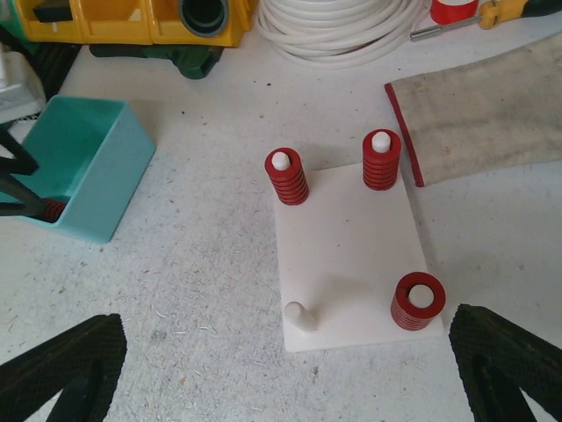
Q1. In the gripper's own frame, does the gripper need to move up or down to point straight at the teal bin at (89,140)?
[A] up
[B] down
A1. [B] down

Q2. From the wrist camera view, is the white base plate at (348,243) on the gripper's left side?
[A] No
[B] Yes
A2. [A] No

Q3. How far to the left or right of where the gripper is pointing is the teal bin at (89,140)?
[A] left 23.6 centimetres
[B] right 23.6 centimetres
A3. [A] left 23.6 centimetres

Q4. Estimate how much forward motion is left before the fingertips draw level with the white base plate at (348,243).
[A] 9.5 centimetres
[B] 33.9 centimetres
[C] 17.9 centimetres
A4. [C] 17.9 centimetres

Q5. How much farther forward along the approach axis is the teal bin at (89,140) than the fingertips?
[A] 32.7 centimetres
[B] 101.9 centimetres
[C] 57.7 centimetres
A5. [A] 32.7 centimetres

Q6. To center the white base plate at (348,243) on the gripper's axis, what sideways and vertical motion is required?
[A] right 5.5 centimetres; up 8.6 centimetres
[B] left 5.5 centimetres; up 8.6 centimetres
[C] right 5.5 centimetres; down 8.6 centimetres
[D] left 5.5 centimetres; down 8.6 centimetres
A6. [C] right 5.5 centimetres; down 8.6 centimetres

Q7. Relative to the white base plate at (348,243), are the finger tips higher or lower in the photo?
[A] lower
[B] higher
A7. [A] lower

